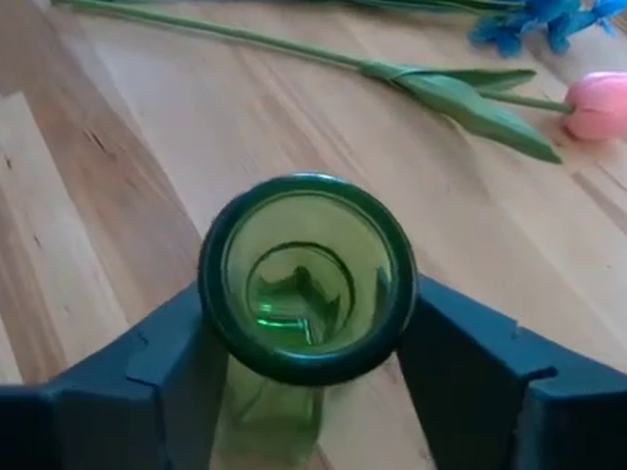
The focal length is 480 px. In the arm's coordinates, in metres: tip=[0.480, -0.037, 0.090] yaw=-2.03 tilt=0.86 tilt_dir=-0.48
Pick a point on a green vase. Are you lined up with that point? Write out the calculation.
Green vase: pixel (306, 277)
Where the gripper would land if lowered straight down: (318, 288)
Error right in the picture ≈ -0.003 m
Error up in the picture ≈ 0.003 m
Picture right, in the arm's axes = (cos(yaw), sin(yaw)) = (cos(-2.03), sin(-2.03)) = (-0.443, -0.896)
Picture up, in the arm's axes = (-sin(yaw), cos(yaw)) = (0.896, -0.443)
Move = error right × picture right + error up × picture up = -0.003 × (-0.443, -0.896) + 0.003 × (0.896, -0.443) = (0.004, 0.001) m
New position = tip + move = (0.480, -0.037) + (0.004, 0.001) = (0.484, -0.036) m
Length of the move = √(0.004² + 0.001²) = 0.004 m
Lined up (within 0.02 m)? 0.004 < 0.02, so yes
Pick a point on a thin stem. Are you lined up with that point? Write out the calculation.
Thin stem: pixel (112, 8)
Where the gripper would land if lowered straight down: (318, 288)
Error right in the picture ≈ -0.102 m
Error up in the picture ≈ 0.199 m
Picture right, in the arm's axes = (cos(yaw), sin(yaw)) = (cos(-2.03), sin(-2.03)) = (-0.443, -0.896)
Picture up, in the arm's axes = (-sin(yaw), cos(yaw)) = (0.896, -0.443)
Move = error right × picture right + error up × picture up = -0.102 × (-0.443, -0.896) + 0.199 × (0.896, -0.443) = (0.223, 0.003) m
New position = tip + move = (0.480, -0.037) + (0.223, 0.003) = (0.703, -0.034) m
Length of the move = √(0.223² + 0.003²) = 0.223 m
Lined up (within 0.02 m)? 0.223 ≥ 0.02, so no
